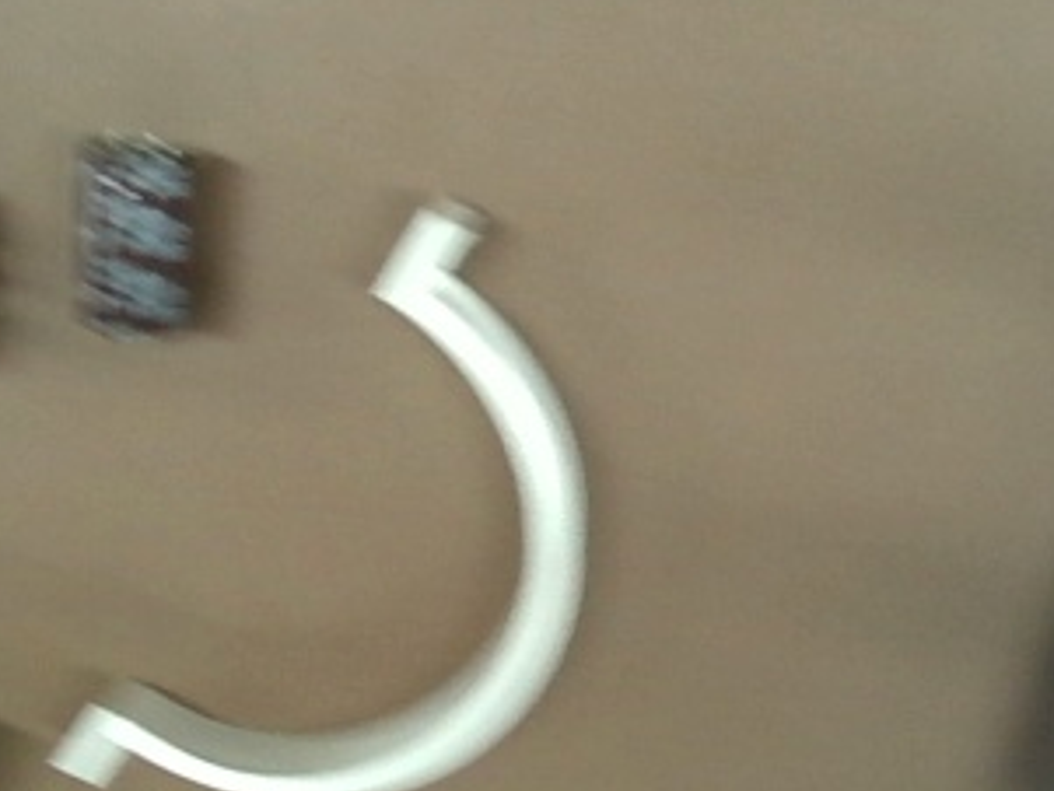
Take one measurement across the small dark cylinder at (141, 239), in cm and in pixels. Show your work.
Real size ≈ 4.9 cm
Opposite edges: (136, 334), (148, 139)
Apparent size = sqrt((148 - 136)^2 + (334 - 139)^2) = 195 px
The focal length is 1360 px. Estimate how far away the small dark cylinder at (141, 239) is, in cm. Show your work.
Depth = focal length * real size / apparent size = 1360 * 4.9 / 195 = 34.2 cm
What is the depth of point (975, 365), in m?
0.35
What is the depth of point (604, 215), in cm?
34.8
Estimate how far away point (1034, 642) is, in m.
0.37
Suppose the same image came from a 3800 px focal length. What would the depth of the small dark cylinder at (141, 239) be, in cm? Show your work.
Depth = focal length * real size / apparent size = 3800 * 4.9 / 195 = 95.5 cm
